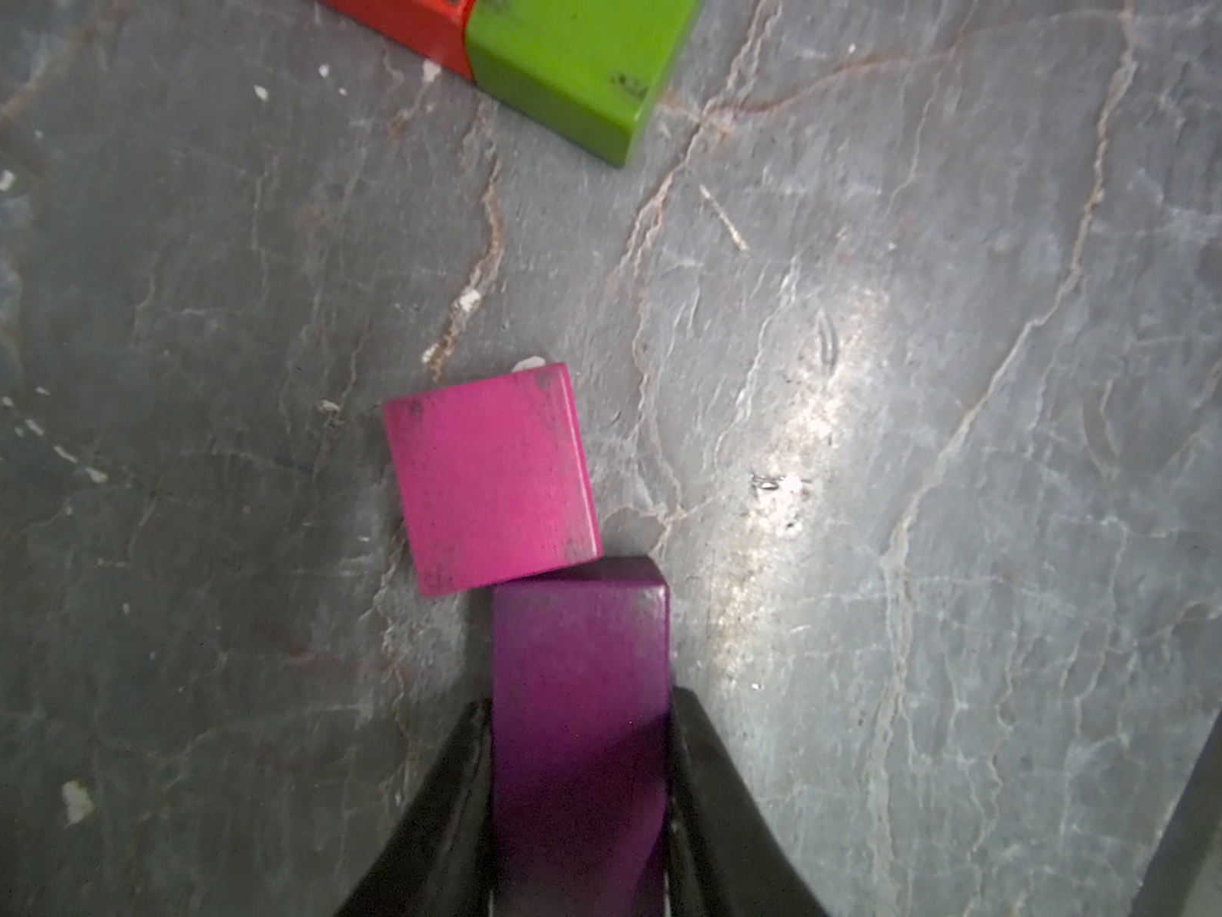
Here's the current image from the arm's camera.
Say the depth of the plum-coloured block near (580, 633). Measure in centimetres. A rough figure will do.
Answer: 8cm
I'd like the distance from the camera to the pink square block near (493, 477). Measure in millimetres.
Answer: 81mm
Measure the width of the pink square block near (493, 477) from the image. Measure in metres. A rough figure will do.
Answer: 0.03m
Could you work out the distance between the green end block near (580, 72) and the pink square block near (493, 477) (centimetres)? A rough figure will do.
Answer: 6cm
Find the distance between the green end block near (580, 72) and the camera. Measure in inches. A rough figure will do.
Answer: 3in
